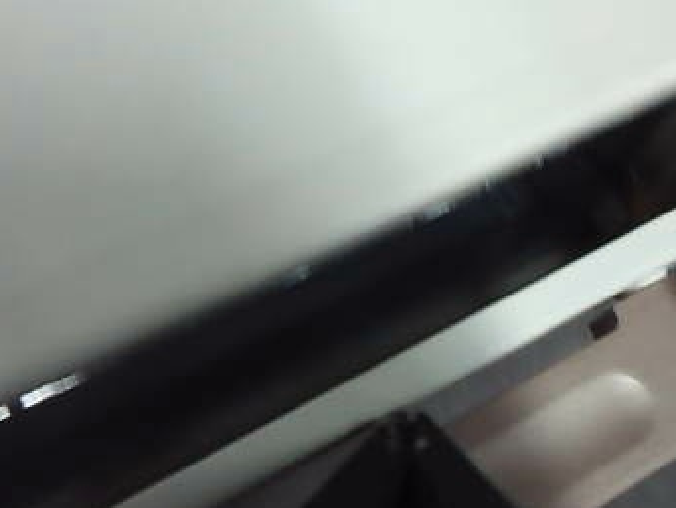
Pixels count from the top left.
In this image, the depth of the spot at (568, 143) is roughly 13.7cm.
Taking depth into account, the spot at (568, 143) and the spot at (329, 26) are 4.1cm apart.
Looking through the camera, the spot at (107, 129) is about 13.0cm away.
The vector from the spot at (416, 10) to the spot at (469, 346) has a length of 5.3cm.
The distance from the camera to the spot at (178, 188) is 12.7cm.
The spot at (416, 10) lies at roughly 14.0cm from the camera.
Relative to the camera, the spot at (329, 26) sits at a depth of 13.8cm.
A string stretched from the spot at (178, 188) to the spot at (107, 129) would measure 1.4cm.
